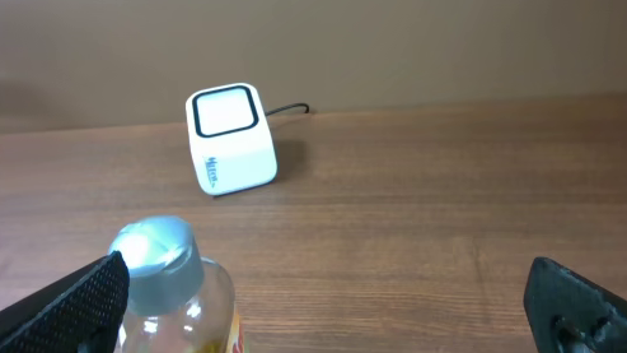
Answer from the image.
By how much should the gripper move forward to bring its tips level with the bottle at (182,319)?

Roughly 3.9 centimetres

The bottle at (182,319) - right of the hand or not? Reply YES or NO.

NO

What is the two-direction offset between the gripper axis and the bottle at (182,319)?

Left: 5.5 centimetres, then down: 6.0 centimetres

